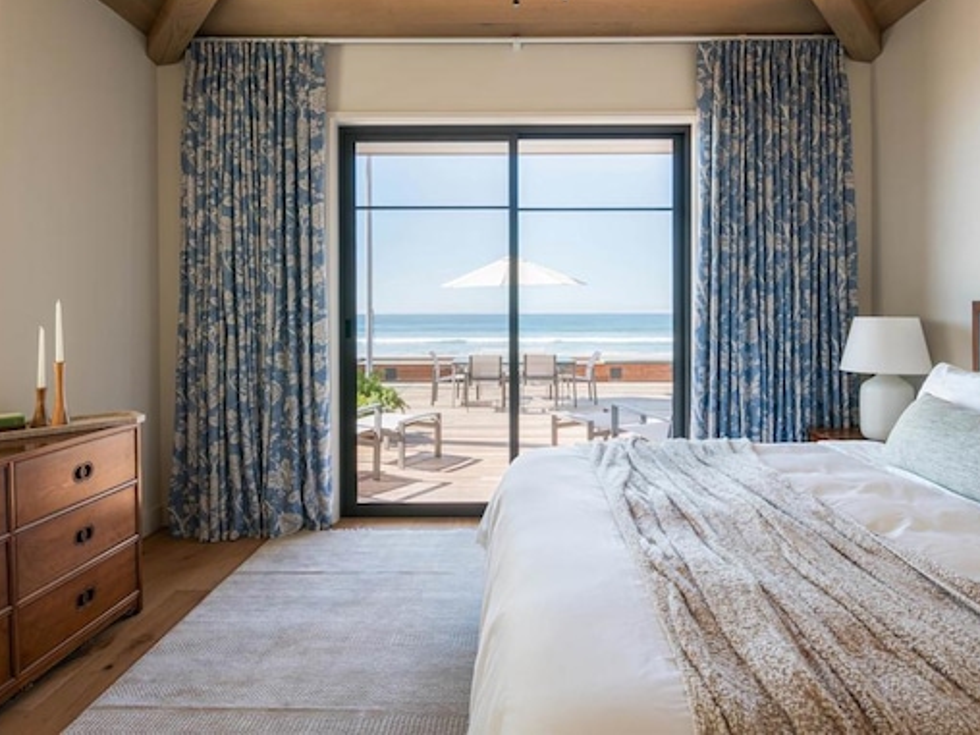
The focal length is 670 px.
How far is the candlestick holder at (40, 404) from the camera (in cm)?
239.8
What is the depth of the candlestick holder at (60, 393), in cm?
243.9
